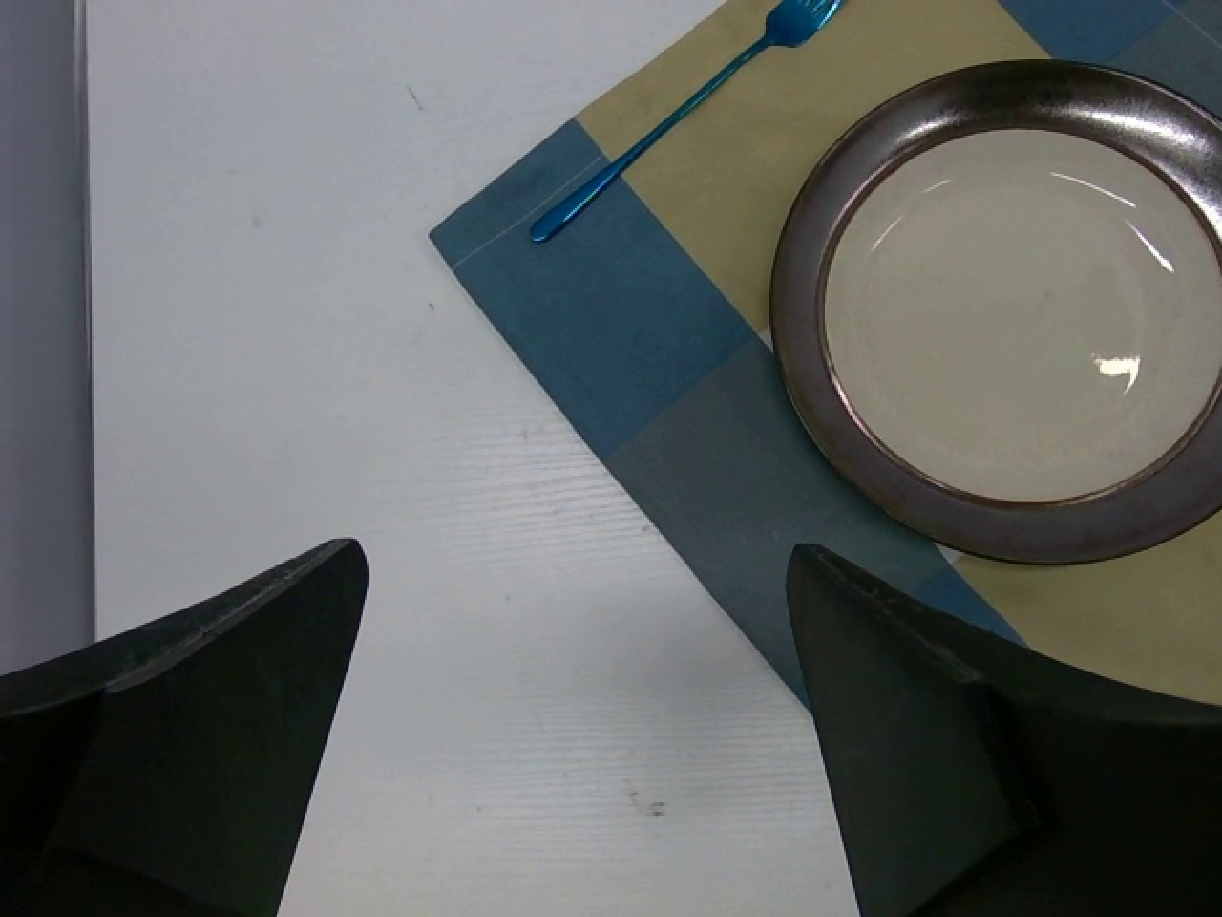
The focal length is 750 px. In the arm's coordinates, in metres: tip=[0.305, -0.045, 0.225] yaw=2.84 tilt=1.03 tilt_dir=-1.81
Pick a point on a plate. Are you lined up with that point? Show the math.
Plate: pixel (999, 268)
Spot straight below the gripper: (636, 567)
Offset right in the picture ≈ 0.167 m
Offset up in the picture ≈ 0.136 m
Picture right, in the arm's axes = (cos(yaw), sin(yaw)) = (cos(2.84), sin(2.84)) = (-0.955, 0.297)
Picture up, in the arm's axes = (-sin(yaw), cos(yaw)) = (-0.297, -0.955)
Move = offset right * picture right + offset up * picture up = 0.167 * (-0.955, 0.297) + 0.136 * (-0.297, -0.955) = (-0.200, -0.080) m
Target = tip + move = (0.305, -0.045) + (-0.200, -0.080) = (0.105, -0.125) m
Length of the move = sqrt((-0.200)^2 + (-0.080)^2) = 0.215 m
Lined up (within 0.02 m)? 0.215 >= 0.02, so no
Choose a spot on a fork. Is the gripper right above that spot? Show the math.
Fork: pixel (783, 33)
Spot straight below the gripper: (636, 567)
Offset right in the picture ≈ 0.075 m
Offset up in the picture ≈ 0.265 m
Picture right, in the arm's axes = (cos(yaw), sin(yaw)) = (cos(2.84), sin(2.84)) = (-0.955, 0.297)
Picture up, in the arm's axes = (-sin(yaw), cos(yaw)) = (-0.297, -0.955)
Move = offset right * picture right + offset up * picture up = 0.075 * (-0.955, 0.297) + 0.265 * (-0.297, -0.955) = (-0.150, -0.231) m
Target = tip + move = (0.305, -0.045) + (-0.150, -0.231) = (0.155, -0.276) m
Length of the move = sqrt((-0.150)^2 + (-0.231)^2) = 0.275 m
Lined up (within 0.02 m)? 0.275 >= 0.02, so no
